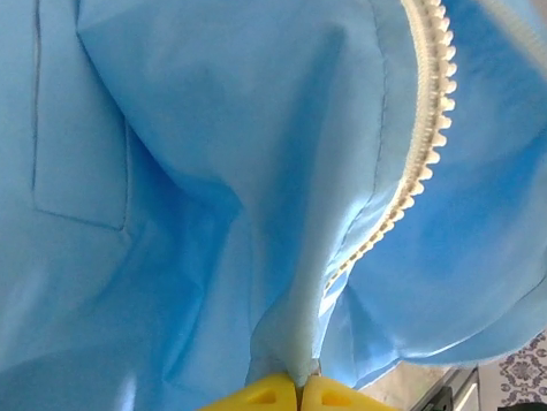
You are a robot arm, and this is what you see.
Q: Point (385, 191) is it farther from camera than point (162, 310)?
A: no
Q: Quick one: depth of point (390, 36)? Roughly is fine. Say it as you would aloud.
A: ninety-eight millimetres
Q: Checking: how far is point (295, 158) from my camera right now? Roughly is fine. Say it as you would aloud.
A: one hundred six millimetres
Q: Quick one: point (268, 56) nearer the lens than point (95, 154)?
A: yes
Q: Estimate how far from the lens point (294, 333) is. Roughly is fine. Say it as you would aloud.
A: eighty-nine millimetres
